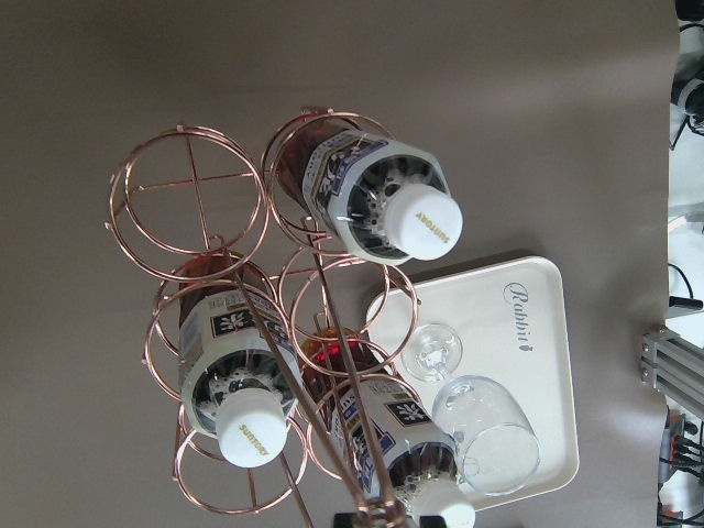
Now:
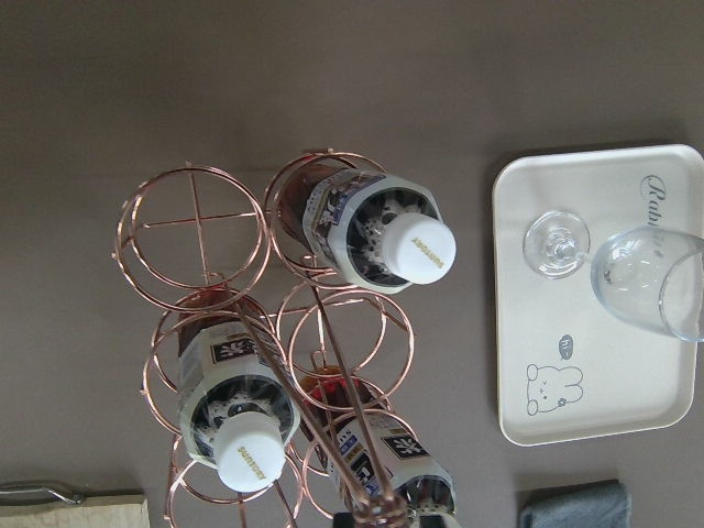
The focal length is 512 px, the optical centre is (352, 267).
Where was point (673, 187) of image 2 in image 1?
[534, 290]
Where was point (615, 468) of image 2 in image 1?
[520, 523]
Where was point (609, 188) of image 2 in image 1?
[475, 299]
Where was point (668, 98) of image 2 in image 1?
[519, 215]
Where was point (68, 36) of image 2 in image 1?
out of view
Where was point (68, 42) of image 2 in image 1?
out of view
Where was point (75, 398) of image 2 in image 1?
out of view
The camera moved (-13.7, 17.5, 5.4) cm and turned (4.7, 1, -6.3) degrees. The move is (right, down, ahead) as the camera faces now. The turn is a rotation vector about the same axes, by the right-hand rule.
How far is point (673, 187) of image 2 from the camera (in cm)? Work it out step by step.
Same point in image 1: (534, 290)
Lens distortion: small
With the camera's turn undone = (534, 290) rotated by (-4.7, -1, 6.3) degrees = (520, 351)
Parallax in y = 351 - 187 = 164 px
Pixels from centre = 351 - 267 = 84 px
Depth = (focal length · move down - pixels from centre · move ahead) / parallax = (512 · 17.5 - 84 · 5.4) / 164 = (8960 - 453.6) / 164 = 8506.4 / 164 = 51.9 cm
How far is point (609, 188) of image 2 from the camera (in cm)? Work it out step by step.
Same point in image 1: (475, 299)
Lens distortion: small
With the camera's turn undone = (475, 299) rotated by (-4.7, -1, 6.3) degrees = (460, 354)
Parallax in y = 354 - 188 = 166 px
Pixels from centre = 354 - 267 = 87 px
Depth = (focal length · move down - pixels from centre · move ahead) / parallax = (512 · 17.5 - 87 · 5.4) / 166 = (8960 - 469.8) / 166 = 8490.2 / 166 = 51.1 cm
